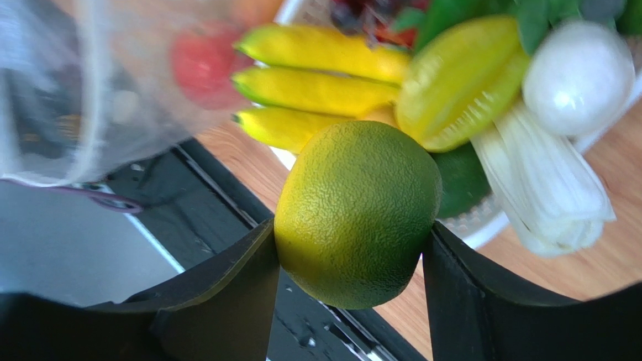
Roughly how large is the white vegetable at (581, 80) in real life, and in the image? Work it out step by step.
Actual size ≈ 5.0 cm
Endpoints: (533, 57), (624, 102)
Size in the image = √((624 - 533)² + (102 - 57)²) = 102 px
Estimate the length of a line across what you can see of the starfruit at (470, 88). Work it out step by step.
Actual size ≈ 6.1 cm
Endpoints: (431, 42), (494, 117)
Size in the image = √((494 - 431)² + (117 - 42)²) = 98 px
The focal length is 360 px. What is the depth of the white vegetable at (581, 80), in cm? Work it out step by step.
Distance from the camera = focal length × actual size / size in the image = 360 × 5.0 / 102 = 17.6 cm
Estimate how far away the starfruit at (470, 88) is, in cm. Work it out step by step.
Distance from the camera = focal length × actual size / size in the image = 360 × 6.1 / 98 = 22.4 cm
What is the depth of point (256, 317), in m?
0.10
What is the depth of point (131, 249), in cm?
50.8
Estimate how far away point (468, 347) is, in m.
0.08
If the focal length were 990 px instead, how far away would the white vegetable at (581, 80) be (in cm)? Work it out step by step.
Distance from the camera = focal length × actual size / size in the image = 990 × 5.0 / 102 = 48.5 cm
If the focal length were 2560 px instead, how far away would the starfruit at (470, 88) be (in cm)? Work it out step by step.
Distance from the camera = focal length × actual size / size in the image = 2560 × 6.1 / 98 = 159.3 cm
